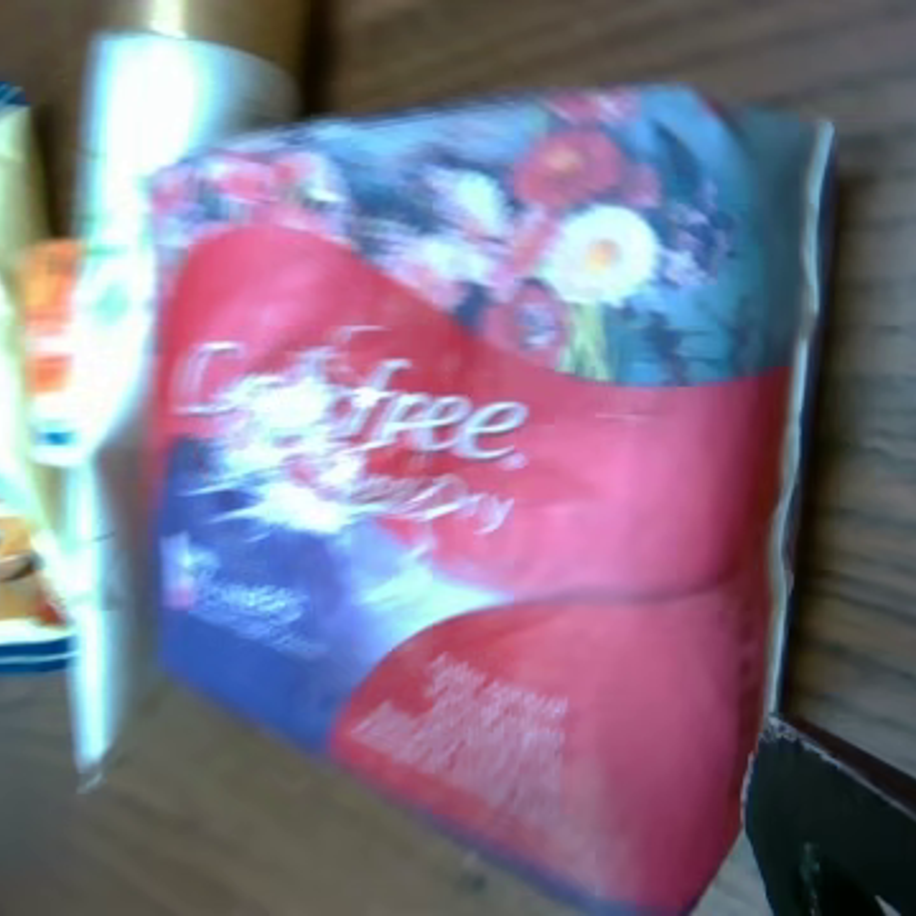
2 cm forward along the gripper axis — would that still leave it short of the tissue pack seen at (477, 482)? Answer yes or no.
Yes.
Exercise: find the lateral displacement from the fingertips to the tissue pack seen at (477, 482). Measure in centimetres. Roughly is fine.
2 cm right.
